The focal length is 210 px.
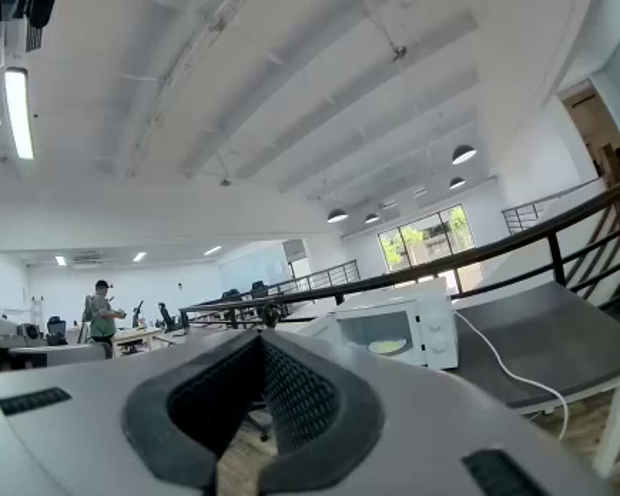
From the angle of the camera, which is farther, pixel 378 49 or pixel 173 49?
pixel 378 49

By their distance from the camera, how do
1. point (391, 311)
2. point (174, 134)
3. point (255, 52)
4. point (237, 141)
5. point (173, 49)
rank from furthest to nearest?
point (237, 141) → point (174, 134) → point (255, 52) → point (173, 49) → point (391, 311)

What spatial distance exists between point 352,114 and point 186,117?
3.23 metres

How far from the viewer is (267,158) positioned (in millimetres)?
4539

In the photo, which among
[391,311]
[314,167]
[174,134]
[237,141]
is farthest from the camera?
[314,167]

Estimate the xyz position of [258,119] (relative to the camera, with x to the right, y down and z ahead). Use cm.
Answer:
(-83.9, -229.0, 335.1)

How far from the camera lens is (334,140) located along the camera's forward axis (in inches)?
190.23

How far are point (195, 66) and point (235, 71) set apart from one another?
0.69 metres

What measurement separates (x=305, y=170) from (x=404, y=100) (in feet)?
9.65

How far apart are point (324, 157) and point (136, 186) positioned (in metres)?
4.46

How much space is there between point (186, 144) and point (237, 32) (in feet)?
7.34

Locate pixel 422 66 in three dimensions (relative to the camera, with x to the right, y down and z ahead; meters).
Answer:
(2.208, -3.151, 3.045)

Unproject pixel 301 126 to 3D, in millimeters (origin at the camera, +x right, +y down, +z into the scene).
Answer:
(-99, -2460, 4000)

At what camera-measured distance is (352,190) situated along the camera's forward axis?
719.8cm

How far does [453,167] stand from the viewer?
6352 millimetres

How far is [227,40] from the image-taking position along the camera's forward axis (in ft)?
5.62

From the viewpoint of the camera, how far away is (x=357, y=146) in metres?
5.00

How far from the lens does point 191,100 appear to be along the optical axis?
235.6 centimetres

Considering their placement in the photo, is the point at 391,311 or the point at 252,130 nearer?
the point at 391,311

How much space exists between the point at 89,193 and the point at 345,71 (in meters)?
4.87

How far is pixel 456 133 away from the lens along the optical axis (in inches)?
202.38

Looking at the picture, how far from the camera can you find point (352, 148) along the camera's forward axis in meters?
5.05

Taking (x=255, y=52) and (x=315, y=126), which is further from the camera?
(x=315, y=126)
